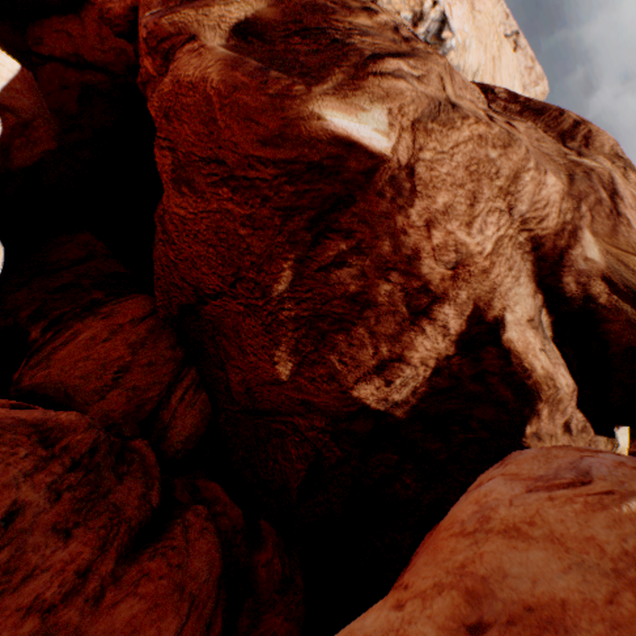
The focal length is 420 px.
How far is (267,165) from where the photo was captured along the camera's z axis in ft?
30.4

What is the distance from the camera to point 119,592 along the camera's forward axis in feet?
21.6

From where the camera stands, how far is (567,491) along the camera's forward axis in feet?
19.1

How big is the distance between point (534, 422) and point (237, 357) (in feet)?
25.4

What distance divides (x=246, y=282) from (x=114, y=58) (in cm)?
2051

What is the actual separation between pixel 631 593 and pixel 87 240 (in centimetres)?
1923

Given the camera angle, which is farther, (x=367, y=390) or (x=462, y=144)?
(x=367, y=390)

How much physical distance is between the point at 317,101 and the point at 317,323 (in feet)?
15.8

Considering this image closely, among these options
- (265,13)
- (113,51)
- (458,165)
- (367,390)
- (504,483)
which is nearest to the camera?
(504,483)

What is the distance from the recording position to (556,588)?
4575 millimetres

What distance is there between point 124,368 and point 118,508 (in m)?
7.40

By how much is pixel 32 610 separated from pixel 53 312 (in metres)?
11.1

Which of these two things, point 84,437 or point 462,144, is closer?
point 84,437

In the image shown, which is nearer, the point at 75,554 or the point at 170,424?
the point at 75,554

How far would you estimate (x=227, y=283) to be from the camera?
34.8 feet

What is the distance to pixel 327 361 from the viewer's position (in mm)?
10134

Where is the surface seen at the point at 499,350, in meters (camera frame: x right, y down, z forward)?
(4.26, 0.74, 9.76)

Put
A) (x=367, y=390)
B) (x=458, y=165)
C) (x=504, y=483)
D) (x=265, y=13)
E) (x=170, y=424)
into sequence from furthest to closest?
(x=170, y=424)
(x=265, y=13)
(x=367, y=390)
(x=458, y=165)
(x=504, y=483)

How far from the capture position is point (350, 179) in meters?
8.88

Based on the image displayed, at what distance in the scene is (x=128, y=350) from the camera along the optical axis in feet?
46.8

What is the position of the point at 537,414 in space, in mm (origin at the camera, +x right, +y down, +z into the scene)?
(5334, 2321, 10110)

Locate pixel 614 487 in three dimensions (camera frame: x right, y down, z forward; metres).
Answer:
(4.17, 2.37, 5.85)

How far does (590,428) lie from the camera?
1181 centimetres
